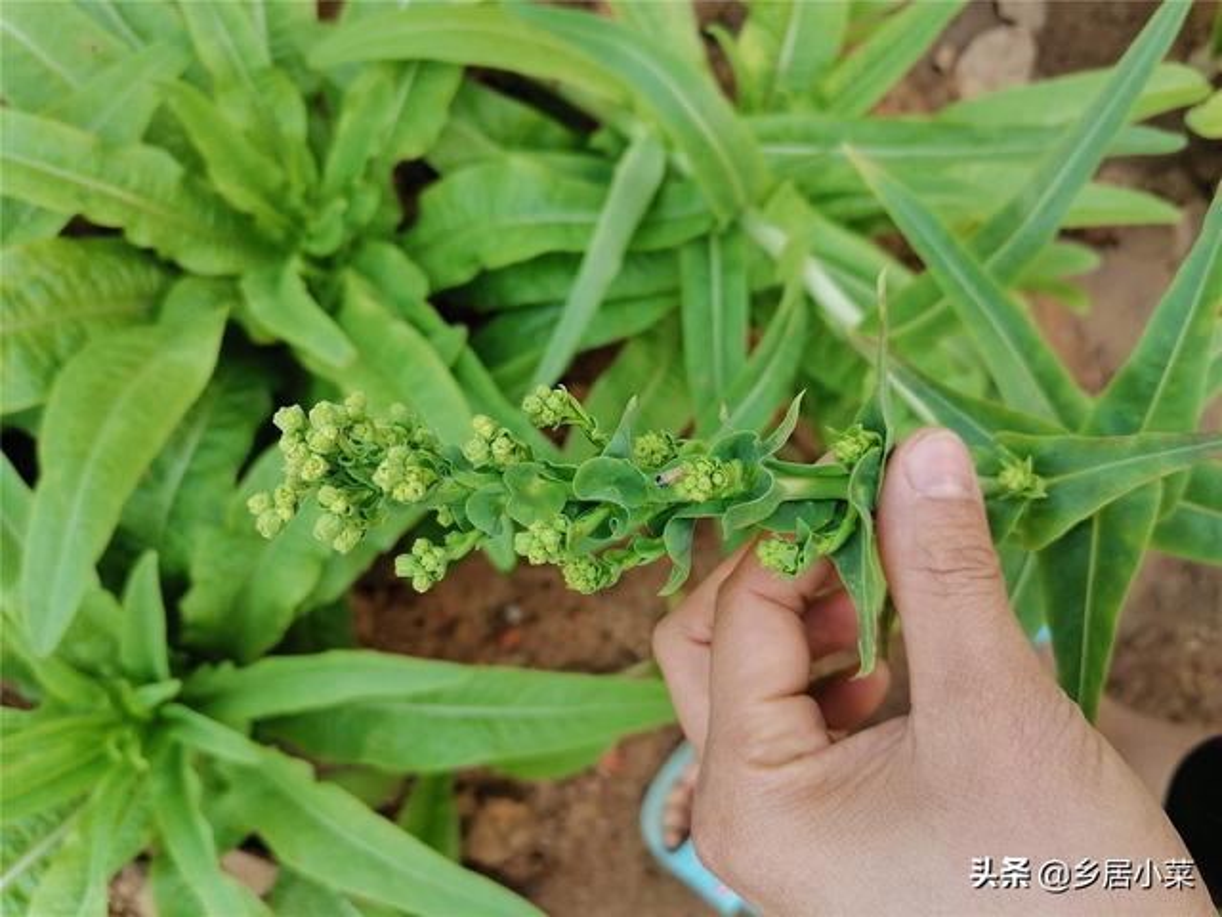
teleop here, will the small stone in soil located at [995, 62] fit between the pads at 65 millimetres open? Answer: yep
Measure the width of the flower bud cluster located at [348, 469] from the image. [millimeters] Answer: 34 millimetres
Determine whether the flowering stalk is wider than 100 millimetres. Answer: nope
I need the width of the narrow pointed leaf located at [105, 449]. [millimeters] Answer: 38 millimetres
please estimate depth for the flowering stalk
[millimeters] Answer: 436 millimetres
